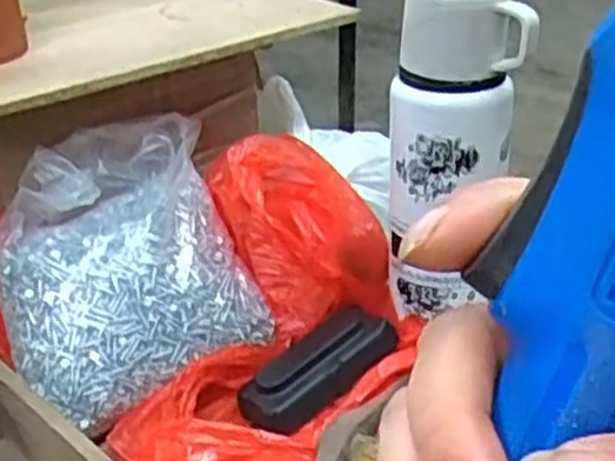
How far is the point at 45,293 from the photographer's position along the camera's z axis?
1.725 ft

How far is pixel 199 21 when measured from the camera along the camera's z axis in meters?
0.639

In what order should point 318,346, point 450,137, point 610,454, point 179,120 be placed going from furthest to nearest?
point 179,120, point 318,346, point 450,137, point 610,454

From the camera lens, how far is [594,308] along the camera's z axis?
0.144m

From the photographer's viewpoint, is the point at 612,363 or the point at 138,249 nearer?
the point at 612,363

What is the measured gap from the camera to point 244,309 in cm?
57.5

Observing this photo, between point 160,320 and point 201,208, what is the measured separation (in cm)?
9.1

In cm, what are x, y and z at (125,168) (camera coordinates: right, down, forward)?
(-12.5, -4.2, 58.7)

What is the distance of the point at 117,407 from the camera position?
526 millimetres

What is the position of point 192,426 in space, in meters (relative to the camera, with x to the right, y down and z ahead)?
(-0.069, 0.118, 0.514)

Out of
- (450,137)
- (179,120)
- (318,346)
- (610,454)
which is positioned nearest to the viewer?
(610,454)

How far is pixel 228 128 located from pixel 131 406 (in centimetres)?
23.9

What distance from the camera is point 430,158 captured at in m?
0.515

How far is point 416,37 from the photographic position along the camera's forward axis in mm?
498

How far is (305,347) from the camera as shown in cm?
56.3

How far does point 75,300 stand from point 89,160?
0.103m

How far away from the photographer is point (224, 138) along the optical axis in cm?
67.1

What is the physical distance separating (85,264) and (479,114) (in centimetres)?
25.6

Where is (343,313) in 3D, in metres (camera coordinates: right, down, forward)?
(0.024, 0.056, 0.575)

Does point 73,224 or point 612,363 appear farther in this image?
point 73,224

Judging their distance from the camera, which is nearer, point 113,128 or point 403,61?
point 403,61

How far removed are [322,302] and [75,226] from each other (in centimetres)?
17.2

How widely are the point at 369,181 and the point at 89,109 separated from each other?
0.222 metres
